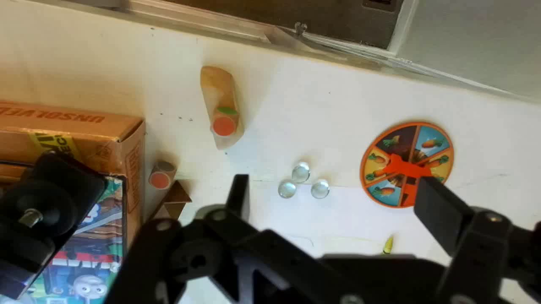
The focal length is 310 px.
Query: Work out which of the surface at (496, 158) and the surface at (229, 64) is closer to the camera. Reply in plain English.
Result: the surface at (229, 64)
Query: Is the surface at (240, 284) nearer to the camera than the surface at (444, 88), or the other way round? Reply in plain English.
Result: The surface at (240, 284), by the look of it.
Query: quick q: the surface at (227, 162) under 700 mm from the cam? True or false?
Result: True.
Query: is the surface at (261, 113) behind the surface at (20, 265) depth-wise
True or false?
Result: True.
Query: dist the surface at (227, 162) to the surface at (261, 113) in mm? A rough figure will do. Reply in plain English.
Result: Somewhere around 59 mm.
